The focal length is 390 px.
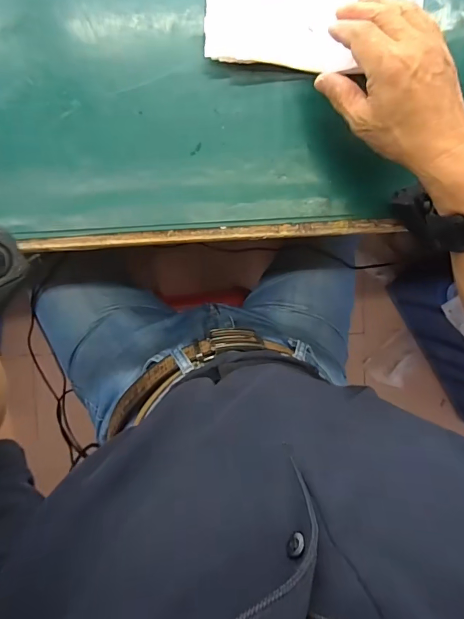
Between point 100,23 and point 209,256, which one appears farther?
point 209,256

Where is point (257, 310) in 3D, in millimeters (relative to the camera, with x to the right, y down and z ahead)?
(41, -4, 623)

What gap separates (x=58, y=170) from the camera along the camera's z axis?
1.134 ft

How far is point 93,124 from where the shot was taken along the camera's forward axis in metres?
0.344

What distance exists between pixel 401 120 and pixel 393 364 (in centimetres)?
105.3

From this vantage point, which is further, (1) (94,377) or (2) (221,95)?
(1) (94,377)

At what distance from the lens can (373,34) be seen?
28.6 cm

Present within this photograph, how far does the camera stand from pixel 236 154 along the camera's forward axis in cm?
36.3

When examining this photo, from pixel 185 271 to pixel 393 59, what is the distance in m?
0.904

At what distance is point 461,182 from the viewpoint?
0.293 metres

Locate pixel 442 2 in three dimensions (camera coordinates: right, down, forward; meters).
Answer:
(0.212, -0.311, 0.370)

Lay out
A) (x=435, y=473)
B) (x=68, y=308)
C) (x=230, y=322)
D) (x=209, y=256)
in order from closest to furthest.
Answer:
(x=435, y=473)
(x=230, y=322)
(x=68, y=308)
(x=209, y=256)

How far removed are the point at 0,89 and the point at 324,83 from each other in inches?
11.25

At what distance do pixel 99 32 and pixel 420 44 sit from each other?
0.271 meters

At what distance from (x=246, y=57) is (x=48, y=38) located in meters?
0.178

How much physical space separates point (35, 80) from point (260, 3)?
21.9cm

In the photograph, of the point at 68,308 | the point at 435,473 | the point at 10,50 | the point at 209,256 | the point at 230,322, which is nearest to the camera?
the point at 435,473

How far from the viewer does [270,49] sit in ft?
1.123

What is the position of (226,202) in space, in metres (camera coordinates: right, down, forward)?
(-0.005, -0.106, 0.366)

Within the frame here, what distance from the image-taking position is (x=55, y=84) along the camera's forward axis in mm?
332

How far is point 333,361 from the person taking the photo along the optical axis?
1.978 ft

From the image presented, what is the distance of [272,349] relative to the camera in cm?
48.2
